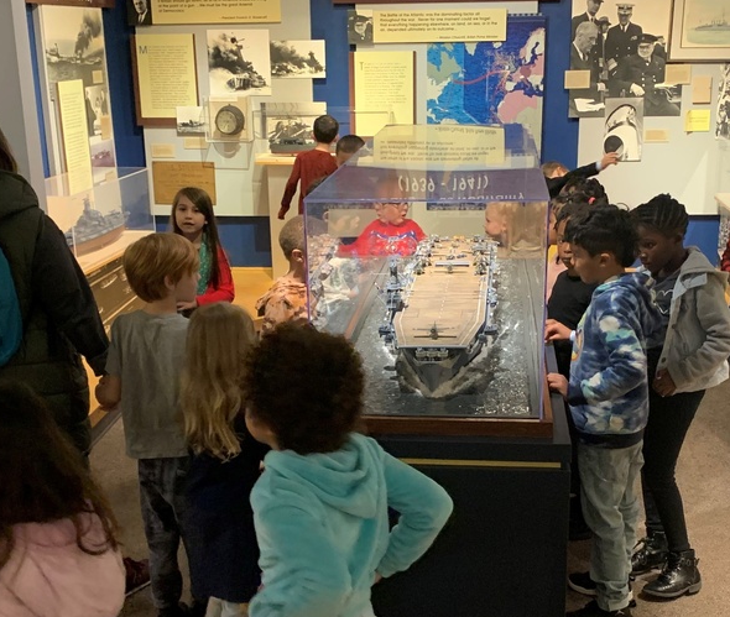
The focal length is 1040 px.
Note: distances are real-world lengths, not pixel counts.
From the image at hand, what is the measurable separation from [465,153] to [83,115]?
12.7 feet

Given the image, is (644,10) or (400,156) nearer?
(400,156)

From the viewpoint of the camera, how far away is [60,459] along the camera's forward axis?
1.73m

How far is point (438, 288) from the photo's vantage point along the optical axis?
3.32 meters

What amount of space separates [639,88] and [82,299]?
559cm

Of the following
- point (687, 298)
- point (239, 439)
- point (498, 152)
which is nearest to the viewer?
point (239, 439)

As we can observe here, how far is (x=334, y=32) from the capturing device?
789 cm

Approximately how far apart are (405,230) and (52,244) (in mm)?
1208

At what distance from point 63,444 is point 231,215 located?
22.0ft

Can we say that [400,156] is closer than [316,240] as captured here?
No

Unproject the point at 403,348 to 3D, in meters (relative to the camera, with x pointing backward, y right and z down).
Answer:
(-3.04, 0.11, 0.12)

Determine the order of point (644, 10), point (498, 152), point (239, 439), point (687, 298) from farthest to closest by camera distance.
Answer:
1. point (644, 10)
2. point (498, 152)
3. point (687, 298)
4. point (239, 439)

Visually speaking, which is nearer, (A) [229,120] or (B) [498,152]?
(B) [498,152]

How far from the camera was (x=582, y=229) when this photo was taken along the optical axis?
3.22 m

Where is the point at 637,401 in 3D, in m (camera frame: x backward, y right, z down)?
(-3.22, 0.83, 0.29)

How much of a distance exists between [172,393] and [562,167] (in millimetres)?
4840

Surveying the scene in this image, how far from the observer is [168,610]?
3388 millimetres

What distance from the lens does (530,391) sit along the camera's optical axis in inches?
120

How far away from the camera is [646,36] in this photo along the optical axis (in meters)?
7.62

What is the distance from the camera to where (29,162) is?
15.2 ft

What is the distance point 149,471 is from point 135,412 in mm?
226

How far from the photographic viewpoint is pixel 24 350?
3078 millimetres

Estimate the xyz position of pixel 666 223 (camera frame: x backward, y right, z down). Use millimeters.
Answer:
(-3518, 992, -278)
